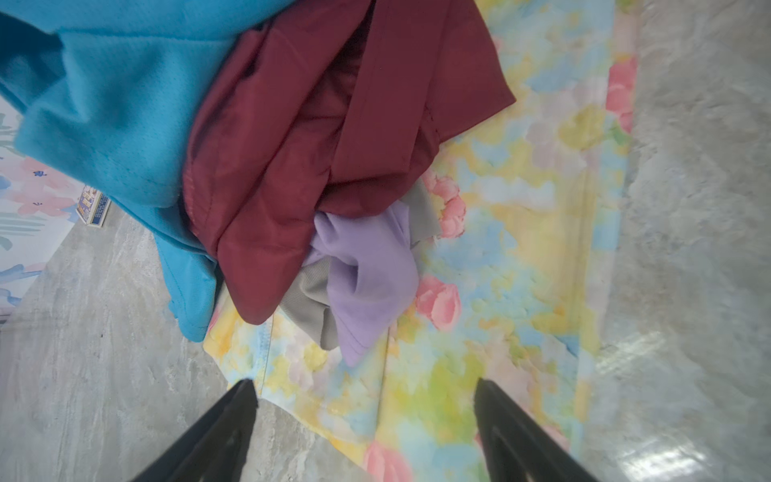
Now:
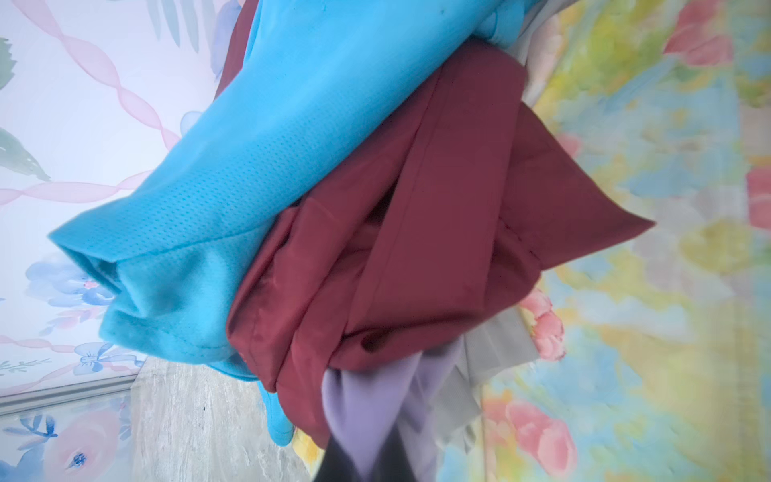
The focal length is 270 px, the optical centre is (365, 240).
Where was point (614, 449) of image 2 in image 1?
[489, 300]
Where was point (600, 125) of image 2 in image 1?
[517, 27]
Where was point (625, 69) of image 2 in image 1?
out of view
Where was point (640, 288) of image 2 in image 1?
[526, 169]
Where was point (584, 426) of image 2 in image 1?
[470, 286]
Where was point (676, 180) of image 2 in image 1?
[563, 75]
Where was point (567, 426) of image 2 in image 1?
[458, 289]
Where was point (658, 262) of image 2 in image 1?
[541, 146]
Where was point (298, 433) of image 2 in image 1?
[209, 334]
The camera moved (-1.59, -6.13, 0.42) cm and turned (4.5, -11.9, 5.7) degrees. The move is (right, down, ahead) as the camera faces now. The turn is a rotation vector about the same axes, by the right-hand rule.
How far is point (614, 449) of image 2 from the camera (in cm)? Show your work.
Same point in image 1: (489, 300)
Lens distortion: small, but non-square pixels can throw off triangulation
Depth ≈ 13.5 cm
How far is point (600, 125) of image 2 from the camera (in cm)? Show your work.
Same point in image 1: (517, 27)
Lens distortion: small, but non-square pixels can throw off triangulation
Depth ≈ 15.2 cm
